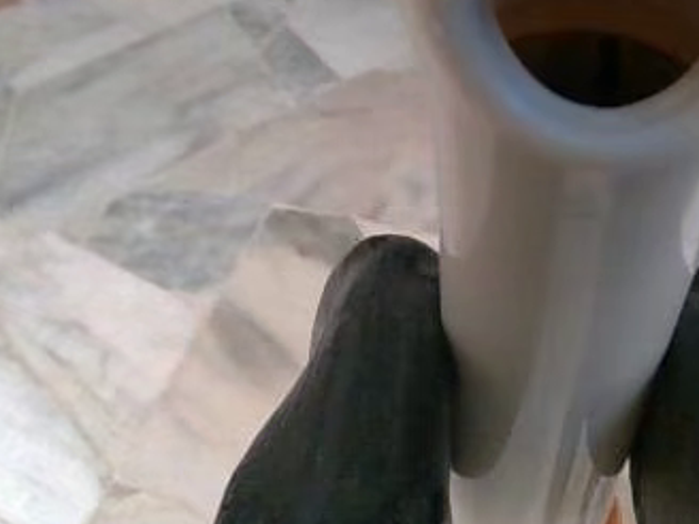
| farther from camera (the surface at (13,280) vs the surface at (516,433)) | The surface at (13,280). |
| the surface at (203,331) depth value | 1035 millimetres. |
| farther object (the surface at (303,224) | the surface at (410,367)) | The surface at (303,224). |
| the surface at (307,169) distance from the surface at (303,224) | 99 millimetres. |
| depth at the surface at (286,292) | 1056 millimetres. |
